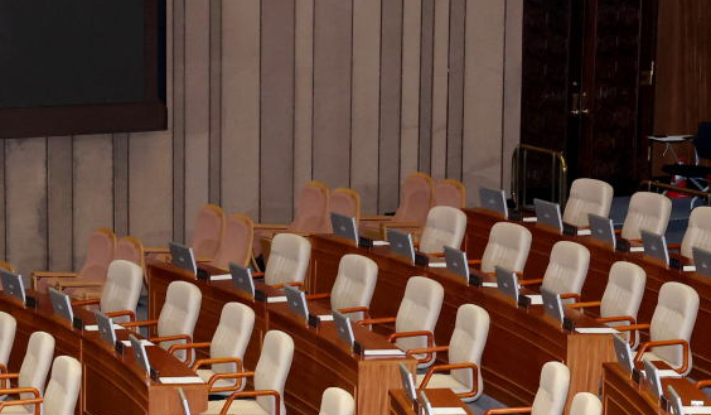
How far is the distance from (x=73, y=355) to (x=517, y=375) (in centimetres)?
263

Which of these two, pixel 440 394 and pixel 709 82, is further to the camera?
pixel 709 82

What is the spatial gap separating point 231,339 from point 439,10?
5.88 meters

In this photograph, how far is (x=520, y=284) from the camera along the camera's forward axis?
481 inches

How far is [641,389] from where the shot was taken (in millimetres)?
9419

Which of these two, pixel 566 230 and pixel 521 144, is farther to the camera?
pixel 521 144

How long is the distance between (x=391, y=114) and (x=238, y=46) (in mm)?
1546

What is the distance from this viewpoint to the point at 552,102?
18460 mm

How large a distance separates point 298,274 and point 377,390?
8.82 ft

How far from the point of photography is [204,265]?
12719mm

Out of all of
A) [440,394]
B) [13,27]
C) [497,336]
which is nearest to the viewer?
[440,394]

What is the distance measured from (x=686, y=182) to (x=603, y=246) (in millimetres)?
4239

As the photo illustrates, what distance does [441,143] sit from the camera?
53.6ft

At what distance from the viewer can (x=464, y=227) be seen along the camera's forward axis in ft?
44.3

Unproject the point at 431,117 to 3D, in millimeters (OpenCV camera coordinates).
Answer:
(651, -763, 16264)

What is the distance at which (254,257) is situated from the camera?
14527mm

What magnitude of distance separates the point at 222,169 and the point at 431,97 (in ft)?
6.69

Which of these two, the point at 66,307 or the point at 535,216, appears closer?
the point at 66,307

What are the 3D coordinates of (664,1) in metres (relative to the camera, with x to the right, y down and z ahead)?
(3.07, -2.03, 18.93)

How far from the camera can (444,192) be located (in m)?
14.7

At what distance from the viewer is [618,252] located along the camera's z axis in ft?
41.8

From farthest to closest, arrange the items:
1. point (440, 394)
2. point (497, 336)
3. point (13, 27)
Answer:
point (13, 27)
point (497, 336)
point (440, 394)

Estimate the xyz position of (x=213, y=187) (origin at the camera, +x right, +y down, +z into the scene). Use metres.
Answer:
(-1.15, -0.16, 15.38)
